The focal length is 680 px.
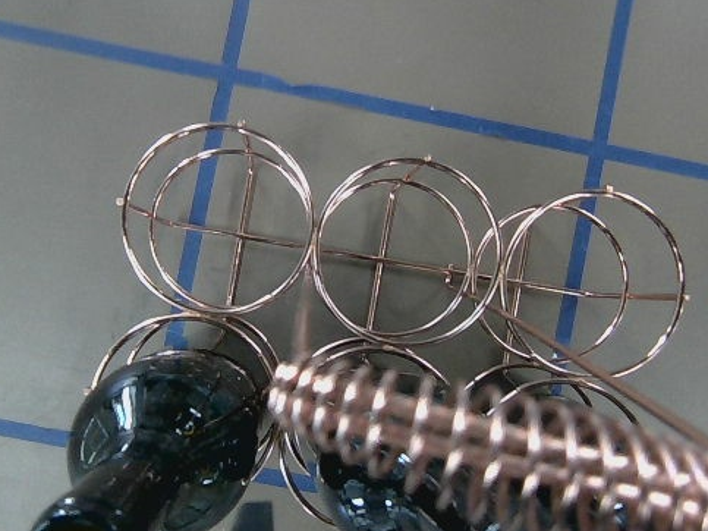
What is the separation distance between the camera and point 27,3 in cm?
41.3

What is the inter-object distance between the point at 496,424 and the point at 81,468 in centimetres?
19.7

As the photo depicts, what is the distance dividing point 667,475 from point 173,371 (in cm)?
19.5

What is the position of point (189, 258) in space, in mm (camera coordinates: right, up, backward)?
(-101, 4, -415)

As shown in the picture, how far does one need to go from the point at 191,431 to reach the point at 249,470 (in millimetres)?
35

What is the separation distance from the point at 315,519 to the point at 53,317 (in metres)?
0.204

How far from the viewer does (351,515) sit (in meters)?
0.286

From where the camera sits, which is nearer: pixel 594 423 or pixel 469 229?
pixel 594 423

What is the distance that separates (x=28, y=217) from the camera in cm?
41.1

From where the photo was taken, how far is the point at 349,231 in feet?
1.375

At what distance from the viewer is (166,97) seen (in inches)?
16.38

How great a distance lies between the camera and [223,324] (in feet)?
1.304

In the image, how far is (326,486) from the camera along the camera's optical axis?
295 mm

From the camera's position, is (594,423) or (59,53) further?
(59,53)

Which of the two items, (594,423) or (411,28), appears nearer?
(594,423)

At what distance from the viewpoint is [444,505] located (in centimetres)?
24.2

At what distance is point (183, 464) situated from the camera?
0.725 feet

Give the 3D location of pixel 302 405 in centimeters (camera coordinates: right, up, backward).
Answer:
(-0.8, -2.1, -10.3)

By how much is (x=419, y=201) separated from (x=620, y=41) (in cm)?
16.2

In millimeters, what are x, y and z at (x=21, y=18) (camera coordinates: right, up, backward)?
(-203, 151, -413)

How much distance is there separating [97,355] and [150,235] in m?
0.081
